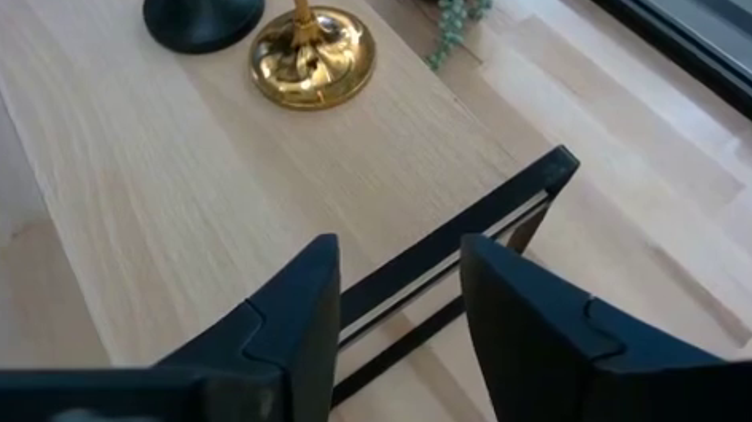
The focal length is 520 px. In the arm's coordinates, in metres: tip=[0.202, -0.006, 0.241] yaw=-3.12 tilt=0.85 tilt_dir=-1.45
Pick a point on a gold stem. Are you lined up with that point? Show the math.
Gold stem: pixel (306, 11)
Spot straight below the gripper: (422, 383)
Offset right in the picture ≈ -0.046 m
Offset up in the picture ≈ 0.148 m
Picture right, in the arm's axes = (cos(yaw), sin(yaw)) = (cos(-3.12), sin(-3.12)) = (-1.000, -0.022)
Picture up, in the arm's axes = (-sin(yaw), cos(yaw)) = (0.022, -1.000)
Move = offset right · picture right + offset up · picture up = -0.046 · (-1.000, -0.022) + 0.148 · (0.022, -1.000) = (0.049, -0.147) m
Goal = tip + move = (0.202, -0.006) + (0.049, -0.147) = (0.251, -0.153) m
Distance to move = √(0.049² + (-0.147)²) = 0.155 m
Lined up (within 0.02 m)? 0.155 ≥ 0.02, so no
